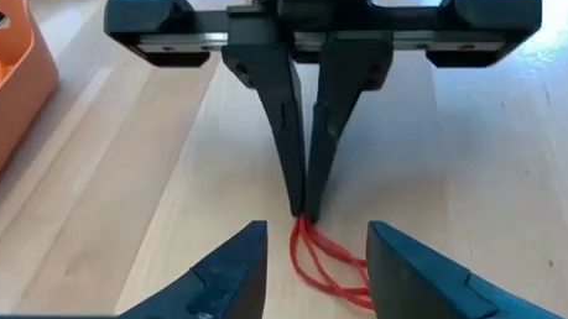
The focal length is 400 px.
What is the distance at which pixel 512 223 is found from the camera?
0.552ft

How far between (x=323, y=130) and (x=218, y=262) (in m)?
0.105

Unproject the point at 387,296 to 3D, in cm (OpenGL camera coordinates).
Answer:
(2.3, -3.0, -8.8)

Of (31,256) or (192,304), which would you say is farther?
(31,256)

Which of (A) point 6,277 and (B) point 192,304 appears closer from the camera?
(B) point 192,304

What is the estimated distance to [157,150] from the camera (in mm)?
228

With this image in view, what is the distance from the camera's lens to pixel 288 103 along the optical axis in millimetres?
174

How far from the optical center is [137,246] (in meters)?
0.186

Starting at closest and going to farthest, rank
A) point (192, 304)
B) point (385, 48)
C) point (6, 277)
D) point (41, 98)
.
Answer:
point (192, 304) < point (385, 48) < point (6, 277) < point (41, 98)

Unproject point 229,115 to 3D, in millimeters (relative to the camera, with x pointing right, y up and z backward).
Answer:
(-32, 26, -239)

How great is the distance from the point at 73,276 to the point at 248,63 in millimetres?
125

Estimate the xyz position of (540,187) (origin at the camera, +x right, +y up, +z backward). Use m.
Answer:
(0.114, -0.012, -0.178)

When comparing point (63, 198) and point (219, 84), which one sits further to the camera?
point (219, 84)

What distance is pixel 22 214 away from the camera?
209 millimetres

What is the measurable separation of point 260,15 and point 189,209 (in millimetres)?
97

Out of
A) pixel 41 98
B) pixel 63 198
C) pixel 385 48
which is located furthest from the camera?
pixel 41 98

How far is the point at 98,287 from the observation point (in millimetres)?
175

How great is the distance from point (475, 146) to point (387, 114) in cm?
4.8

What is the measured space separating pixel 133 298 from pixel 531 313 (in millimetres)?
153

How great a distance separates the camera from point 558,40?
0.244 meters

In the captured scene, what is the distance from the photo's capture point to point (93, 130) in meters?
0.248

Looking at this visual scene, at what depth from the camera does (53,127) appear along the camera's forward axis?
0.255 meters

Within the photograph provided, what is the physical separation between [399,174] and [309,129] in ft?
0.184
